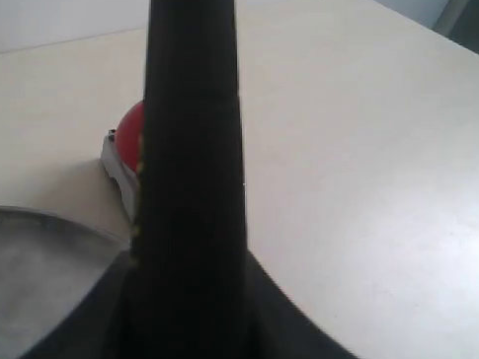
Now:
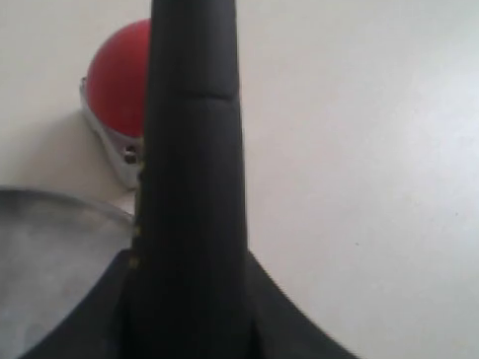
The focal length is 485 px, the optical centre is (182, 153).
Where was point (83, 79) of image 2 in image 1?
[112, 131]
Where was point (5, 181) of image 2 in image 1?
[22, 206]
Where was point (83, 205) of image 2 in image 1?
[97, 237]
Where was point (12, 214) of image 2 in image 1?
[28, 235]
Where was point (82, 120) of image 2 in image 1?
[100, 168]
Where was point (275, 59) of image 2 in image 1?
[270, 147]
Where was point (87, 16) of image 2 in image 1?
[108, 83]
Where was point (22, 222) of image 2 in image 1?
[37, 243]
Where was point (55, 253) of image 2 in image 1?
[66, 276]
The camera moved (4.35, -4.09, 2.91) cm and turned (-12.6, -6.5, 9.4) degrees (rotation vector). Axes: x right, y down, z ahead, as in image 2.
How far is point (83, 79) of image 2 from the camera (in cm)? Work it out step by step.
Same point in image 1: (112, 131)
Lens distortion: small
Corrected for the turn = (112, 131) rotated by (12.6, 6.5, -9.4) degrees = (155, 30)
Shift in x = 155 - 83 = 72 px
Pixels from centre = 155 - 182 = -27 px
Depth = (focal length * move right - pixels from centre * move ahead) / shift = (485 * 4.35 - (-27) * 2.91) / 72 = (2109.75 - (-78.57)) / 72 = 2188.32 / 72 = 30.4 cm
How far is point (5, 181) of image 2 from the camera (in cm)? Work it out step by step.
Same point in image 1: (22, 206)
Lens distortion: small
Corrected for the turn = (22, 206) rotated by (12.6, 6.5, -9.4) degrees = (83, 120)
Shift in x = 83 - 5 = 78 px
Pixels from centre = 83 - 182 = -99 px
Depth = (focal length * move right - pixels from centre * move ahead) / shift = (485 * 4.35 - (-99) * 2.91) / 78 = (2109.75 - (-288.09)) / 78 = 2397.84 / 78 = 30.7 cm
